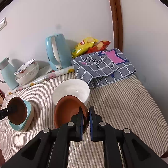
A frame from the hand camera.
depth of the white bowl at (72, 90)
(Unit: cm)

Estimated at 28 centimeters.

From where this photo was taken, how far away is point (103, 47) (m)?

About 0.36 meters.

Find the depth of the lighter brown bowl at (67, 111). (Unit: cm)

I'd say 12 centimeters.

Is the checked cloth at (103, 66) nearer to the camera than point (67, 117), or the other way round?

It looks like point (67, 117) is nearer.

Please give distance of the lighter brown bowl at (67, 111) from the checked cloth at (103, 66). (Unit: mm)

Around 278 millimeters, point to point.

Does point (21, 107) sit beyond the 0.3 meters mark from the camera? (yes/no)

No.

